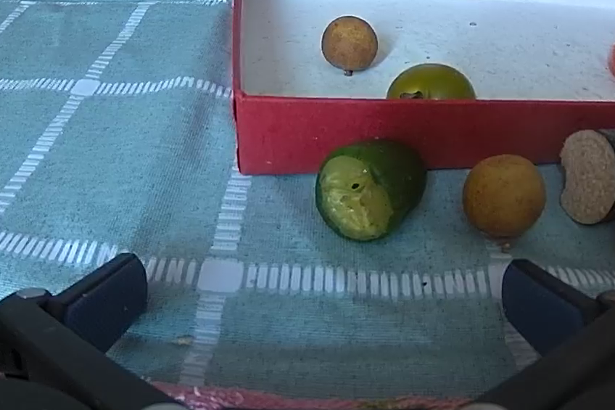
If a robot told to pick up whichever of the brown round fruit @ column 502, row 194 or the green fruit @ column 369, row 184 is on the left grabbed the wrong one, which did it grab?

the brown round fruit

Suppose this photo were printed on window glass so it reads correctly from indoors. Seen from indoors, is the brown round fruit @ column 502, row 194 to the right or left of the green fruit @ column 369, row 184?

right

